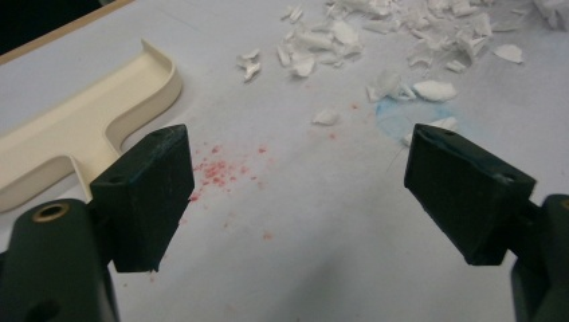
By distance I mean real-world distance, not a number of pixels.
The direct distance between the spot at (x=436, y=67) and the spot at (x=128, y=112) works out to 220 mm.
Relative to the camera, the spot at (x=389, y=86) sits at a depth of 190 mm.
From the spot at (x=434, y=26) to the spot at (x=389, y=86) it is 91 mm.
